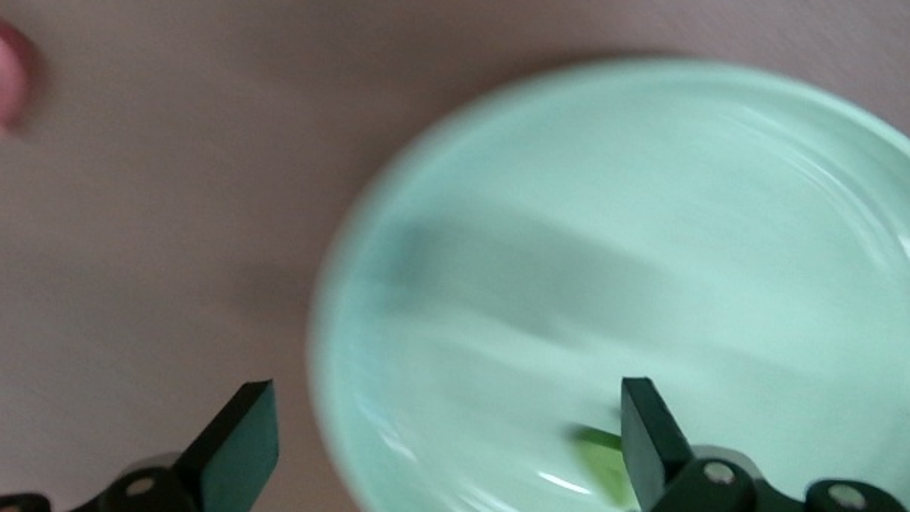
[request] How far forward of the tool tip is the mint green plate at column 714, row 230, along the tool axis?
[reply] roughly 0.5 in
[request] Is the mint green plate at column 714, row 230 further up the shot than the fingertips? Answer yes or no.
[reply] yes
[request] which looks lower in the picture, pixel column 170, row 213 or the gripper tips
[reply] the gripper tips
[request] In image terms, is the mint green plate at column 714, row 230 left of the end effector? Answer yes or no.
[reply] no
